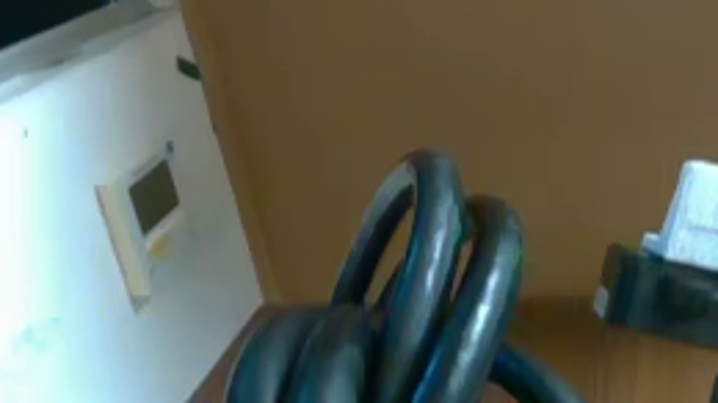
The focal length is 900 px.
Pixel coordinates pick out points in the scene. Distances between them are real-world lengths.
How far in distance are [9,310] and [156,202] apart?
0.716ft

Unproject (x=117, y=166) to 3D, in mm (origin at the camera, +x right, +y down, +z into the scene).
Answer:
(-231, -33, 851)

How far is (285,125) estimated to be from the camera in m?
1.01

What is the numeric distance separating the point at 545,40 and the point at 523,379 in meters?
0.82

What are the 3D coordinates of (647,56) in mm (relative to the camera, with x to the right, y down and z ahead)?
(274, -138, 864)

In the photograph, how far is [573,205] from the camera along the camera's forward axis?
94.4 centimetres

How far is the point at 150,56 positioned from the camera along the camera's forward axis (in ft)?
3.01

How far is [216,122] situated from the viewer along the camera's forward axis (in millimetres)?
1037

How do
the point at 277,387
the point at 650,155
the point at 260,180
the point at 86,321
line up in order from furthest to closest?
the point at 260,180
the point at 650,155
the point at 86,321
the point at 277,387

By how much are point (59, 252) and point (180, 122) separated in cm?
24.6

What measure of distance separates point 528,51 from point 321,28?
0.716 feet

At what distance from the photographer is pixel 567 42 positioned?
88.3 cm

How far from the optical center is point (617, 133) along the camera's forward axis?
90.2 cm

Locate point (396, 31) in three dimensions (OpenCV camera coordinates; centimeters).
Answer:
(3.7, -17.6, 93.0)

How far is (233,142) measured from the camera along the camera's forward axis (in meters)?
1.04

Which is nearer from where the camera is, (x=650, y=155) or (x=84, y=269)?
(x=84, y=269)

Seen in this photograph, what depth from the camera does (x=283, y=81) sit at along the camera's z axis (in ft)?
3.25

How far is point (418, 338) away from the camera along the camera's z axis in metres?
0.09

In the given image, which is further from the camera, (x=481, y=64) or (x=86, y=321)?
(x=481, y=64)

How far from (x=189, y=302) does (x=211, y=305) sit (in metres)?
0.05

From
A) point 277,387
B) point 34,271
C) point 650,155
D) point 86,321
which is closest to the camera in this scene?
point 277,387

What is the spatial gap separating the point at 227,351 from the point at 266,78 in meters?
0.31

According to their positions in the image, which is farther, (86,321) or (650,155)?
(650,155)
